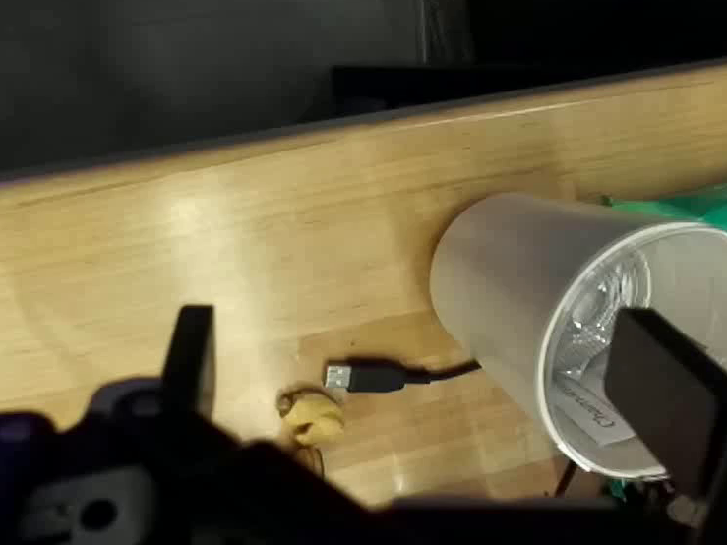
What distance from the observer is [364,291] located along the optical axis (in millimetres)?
363

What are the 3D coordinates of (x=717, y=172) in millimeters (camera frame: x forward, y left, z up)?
(415, -191, 55)

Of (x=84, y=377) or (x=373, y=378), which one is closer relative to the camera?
(x=84, y=377)

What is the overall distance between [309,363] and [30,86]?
0.991 metres

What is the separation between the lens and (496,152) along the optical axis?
14.47 inches

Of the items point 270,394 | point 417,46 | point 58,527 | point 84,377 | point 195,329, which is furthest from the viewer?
point 417,46

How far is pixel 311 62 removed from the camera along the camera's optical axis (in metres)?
1.275

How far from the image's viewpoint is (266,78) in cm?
125.5

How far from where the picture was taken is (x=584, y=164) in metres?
0.386

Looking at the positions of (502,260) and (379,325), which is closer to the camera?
(502,260)

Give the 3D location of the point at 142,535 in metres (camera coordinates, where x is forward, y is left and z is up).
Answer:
(0.112, 0.035, -0.042)

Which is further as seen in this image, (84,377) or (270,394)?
(270,394)

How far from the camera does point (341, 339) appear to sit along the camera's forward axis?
366 millimetres

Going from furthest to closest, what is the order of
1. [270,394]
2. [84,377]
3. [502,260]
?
[270,394] → [84,377] → [502,260]

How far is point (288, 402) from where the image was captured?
36.1 cm

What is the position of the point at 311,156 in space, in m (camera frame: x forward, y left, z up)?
(0.336, 0.025, 0.054)

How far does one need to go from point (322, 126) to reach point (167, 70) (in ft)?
3.109

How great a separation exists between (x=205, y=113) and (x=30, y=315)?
97.7 centimetres

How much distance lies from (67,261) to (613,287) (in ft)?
0.798

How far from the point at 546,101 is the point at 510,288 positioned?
12.7 cm

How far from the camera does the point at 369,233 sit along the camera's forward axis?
0.356 metres

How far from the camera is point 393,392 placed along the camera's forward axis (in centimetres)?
38.3

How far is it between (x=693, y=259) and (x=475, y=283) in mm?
85
